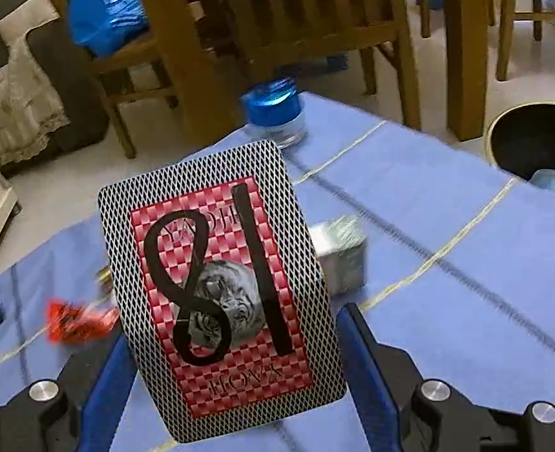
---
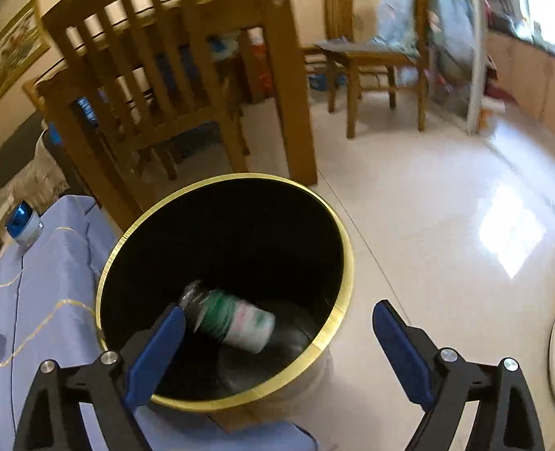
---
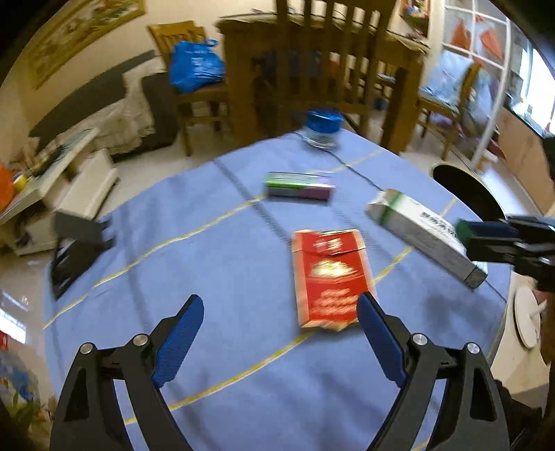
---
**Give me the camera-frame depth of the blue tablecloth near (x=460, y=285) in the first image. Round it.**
~0.26 m.

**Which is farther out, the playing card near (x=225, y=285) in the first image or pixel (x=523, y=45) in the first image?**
Pixel (x=523, y=45) in the first image.

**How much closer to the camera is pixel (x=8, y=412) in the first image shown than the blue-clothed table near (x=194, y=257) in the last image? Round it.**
0.15 m.

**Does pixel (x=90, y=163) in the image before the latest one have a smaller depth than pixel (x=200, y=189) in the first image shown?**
No.

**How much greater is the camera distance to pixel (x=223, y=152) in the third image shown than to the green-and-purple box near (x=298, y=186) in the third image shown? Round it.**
~0.94 m.

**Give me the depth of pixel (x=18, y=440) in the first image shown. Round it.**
~0.05 m.

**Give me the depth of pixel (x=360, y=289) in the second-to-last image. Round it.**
~0.62 m.

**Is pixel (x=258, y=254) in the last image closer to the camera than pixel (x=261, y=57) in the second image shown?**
Yes.

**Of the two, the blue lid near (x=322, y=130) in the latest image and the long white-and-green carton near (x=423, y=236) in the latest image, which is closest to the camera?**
The long white-and-green carton.

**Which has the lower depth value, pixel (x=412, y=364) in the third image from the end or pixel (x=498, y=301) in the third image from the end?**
Pixel (x=412, y=364) in the third image from the end.

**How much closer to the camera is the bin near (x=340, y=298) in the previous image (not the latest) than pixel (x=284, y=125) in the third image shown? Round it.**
0.58 m.

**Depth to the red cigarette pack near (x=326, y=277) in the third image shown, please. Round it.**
~0.18 m.

